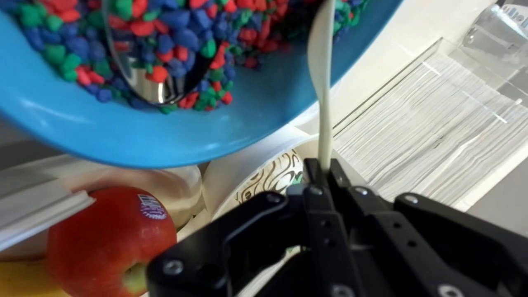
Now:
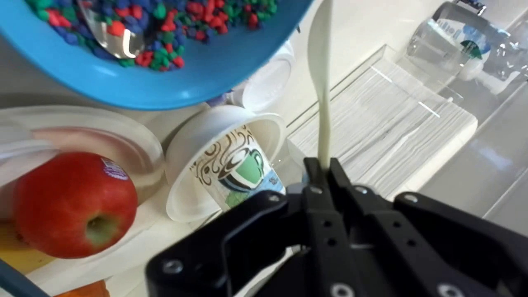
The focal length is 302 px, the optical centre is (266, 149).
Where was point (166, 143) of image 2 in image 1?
[203, 167]
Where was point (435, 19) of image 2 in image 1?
[500, 4]
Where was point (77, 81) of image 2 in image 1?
[112, 152]
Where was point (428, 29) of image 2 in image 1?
[491, 16]
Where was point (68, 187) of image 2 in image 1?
[104, 236]
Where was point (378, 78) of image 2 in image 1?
[432, 76]
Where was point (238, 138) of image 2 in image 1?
[283, 160]
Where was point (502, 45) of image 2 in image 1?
out of view
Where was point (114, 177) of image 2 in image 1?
[152, 218]
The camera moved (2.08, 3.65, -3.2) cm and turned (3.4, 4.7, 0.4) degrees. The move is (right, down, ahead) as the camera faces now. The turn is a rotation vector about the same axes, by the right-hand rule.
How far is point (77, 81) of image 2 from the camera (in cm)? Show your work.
In image 1: (112, 152)
Lens distortion: small
Corrected for the turn = (112, 152) rotated by (-3.4, -4.7, -0.4) degrees = (79, 172)
Shift in y = 172 - 81 = 91 px
Pixels from centre = 172 - 149 = 23 px
Depth = (focal length · move down - pixels from centre · move ahead) / shift = (302 · 3.65 - 23 · (-3.2)) / 91 = (1102.3 - (-73.6)) / 91 = 1175.9 / 91 = 12.9 cm
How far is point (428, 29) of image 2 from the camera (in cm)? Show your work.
In image 1: (491, 16)
Lens distortion: small
Corrected for the turn = (491, 16) rotated by (-3.4, -4.7, -0.4) degrees = (449, 42)
Shift in x = 449 - 428 = 21 px
Pixels from centre = 449 - 266 = 183 px
Depth = (focal length · move right - pixels from centre · move ahead) / shift = (302 · 2.08 - 183 · (-3.2)) / 21 = (628.16 - (-585.6)) / 21 = 1213.76 / 21 = 57.8 cm
